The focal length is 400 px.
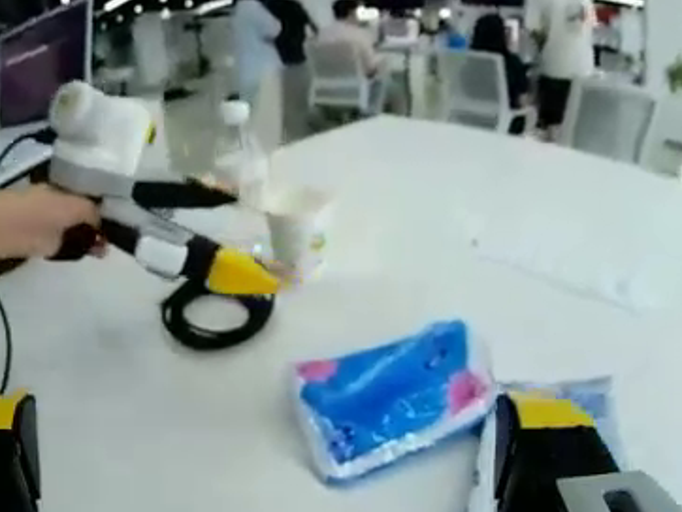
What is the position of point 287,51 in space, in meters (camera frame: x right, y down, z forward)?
(-0.380, -1.635, 2.887)

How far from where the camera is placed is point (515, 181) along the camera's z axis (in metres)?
0.651

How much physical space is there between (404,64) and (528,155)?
2929mm

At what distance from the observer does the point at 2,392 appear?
0.247 metres

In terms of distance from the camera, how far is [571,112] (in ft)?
3.926

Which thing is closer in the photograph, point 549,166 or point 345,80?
point 549,166

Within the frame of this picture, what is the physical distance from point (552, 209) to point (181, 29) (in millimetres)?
5154

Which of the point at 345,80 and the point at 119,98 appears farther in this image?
the point at 345,80

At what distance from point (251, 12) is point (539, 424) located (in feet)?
10.329

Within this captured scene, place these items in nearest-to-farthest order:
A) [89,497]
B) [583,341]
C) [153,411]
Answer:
[89,497] < [153,411] < [583,341]

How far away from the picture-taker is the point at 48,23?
0.494 meters

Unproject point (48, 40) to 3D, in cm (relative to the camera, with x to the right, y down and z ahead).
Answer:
(-52.0, -39.8, 50.5)

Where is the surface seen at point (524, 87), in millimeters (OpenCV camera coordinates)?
(1160, -973, 2094)

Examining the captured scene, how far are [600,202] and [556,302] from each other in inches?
12.92

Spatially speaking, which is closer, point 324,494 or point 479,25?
point 324,494

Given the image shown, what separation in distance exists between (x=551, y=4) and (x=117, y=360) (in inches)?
101.29

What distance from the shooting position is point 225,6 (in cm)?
428.5

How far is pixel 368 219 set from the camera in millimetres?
541

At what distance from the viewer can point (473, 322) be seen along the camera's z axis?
353mm

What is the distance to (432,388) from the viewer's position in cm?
26.9

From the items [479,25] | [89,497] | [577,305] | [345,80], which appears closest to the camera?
[89,497]

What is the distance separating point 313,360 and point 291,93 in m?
3.188

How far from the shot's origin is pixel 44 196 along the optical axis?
0.701ft
